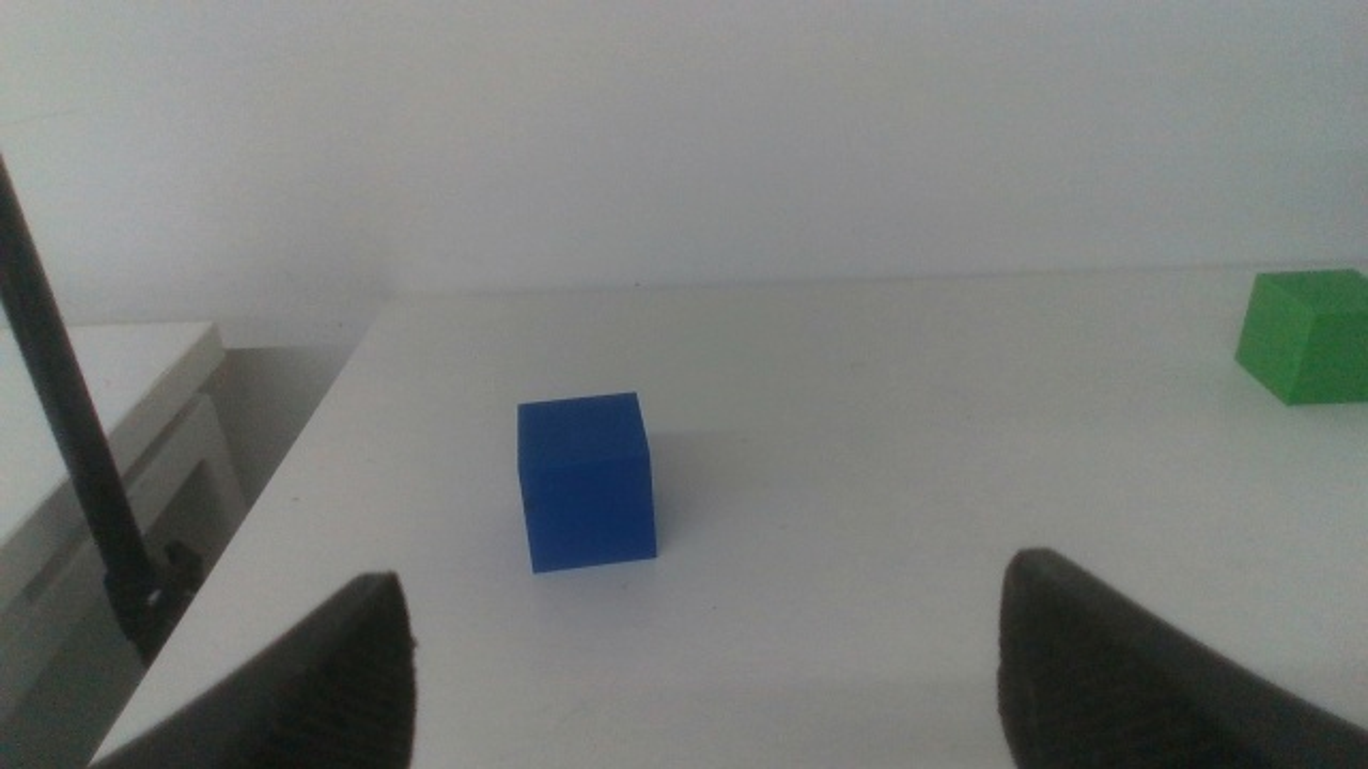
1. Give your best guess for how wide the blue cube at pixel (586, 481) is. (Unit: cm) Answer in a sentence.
The breadth of the blue cube at pixel (586, 481) is about 4.8 cm.
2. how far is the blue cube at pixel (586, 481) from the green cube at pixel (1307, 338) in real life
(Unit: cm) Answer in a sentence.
As the crow flies, the green cube at pixel (1307, 338) to the blue cube at pixel (586, 481) is 34.6 cm.
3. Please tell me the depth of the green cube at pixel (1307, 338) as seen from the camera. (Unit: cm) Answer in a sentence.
From the viewpoint of this photo, the green cube at pixel (1307, 338) is 45.5 cm away.
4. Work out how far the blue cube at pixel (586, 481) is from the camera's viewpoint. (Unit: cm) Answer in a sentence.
The blue cube at pixel (586, 481) is at a depth of 36.1 cm.
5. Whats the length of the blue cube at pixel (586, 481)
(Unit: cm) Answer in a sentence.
From one end to the other, the blue cube at pixel (586, 481) is roughly 6.7 cm.
